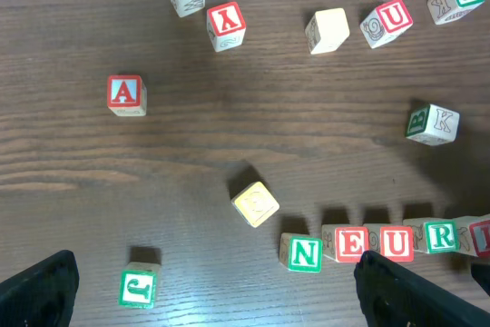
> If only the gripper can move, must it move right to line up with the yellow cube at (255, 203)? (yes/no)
yes
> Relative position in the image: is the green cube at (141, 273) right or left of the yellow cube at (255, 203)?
left
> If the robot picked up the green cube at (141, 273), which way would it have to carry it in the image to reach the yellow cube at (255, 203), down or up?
up
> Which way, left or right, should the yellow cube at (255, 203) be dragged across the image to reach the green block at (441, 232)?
right
